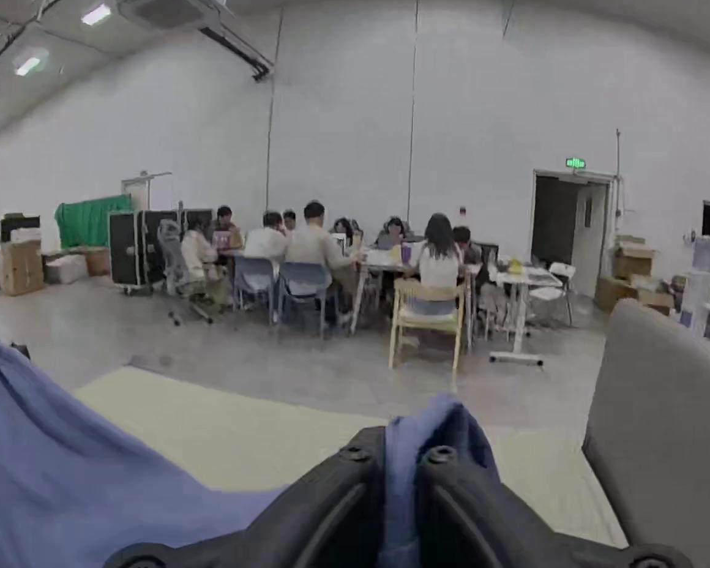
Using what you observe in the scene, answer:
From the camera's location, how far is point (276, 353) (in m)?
3.007

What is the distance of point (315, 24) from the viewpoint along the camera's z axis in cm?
538.5

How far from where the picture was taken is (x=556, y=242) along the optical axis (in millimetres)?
5821

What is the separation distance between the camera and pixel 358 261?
337.1 centimetres

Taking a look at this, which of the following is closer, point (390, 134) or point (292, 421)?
point (292, 421)

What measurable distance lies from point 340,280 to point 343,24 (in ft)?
16.538

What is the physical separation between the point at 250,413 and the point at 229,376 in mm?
1461

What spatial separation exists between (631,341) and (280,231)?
3366mm

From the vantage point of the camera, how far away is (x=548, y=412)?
6.494ft

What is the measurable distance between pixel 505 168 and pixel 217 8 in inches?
184.32

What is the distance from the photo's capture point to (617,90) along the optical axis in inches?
170.14

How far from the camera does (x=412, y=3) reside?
4.916m

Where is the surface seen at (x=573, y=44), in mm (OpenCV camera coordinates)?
(3691, -4305, 4365)

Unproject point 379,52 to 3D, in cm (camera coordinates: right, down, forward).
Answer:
(32.6, -403.0, 523.7)

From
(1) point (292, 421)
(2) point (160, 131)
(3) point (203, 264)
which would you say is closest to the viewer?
(1) point (292, 421)

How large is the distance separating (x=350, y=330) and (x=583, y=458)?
281.9cm

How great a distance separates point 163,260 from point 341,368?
158.72 inches

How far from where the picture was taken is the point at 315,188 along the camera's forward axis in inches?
233.13

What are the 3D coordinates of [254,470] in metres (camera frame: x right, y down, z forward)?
(-0.301, 0.532, 0.896)

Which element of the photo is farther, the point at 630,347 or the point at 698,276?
the point at 698,276

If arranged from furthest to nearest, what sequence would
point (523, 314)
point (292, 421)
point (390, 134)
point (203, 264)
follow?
point (390, 134) > point (203, 264) > point (523, 314) > point (292, 421)

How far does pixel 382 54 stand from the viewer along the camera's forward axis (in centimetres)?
523.3

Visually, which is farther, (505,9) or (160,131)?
(160,131)
